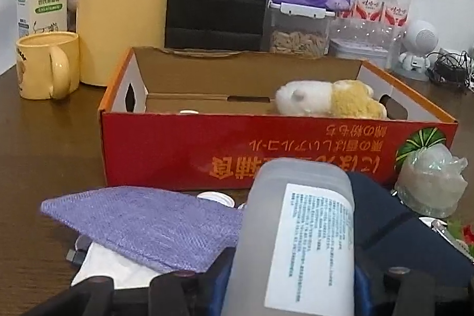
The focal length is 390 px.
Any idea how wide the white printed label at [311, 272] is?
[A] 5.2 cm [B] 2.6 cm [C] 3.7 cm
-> B
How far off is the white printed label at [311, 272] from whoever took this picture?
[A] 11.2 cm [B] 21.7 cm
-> A
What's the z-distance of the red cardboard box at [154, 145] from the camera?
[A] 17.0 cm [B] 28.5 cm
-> B
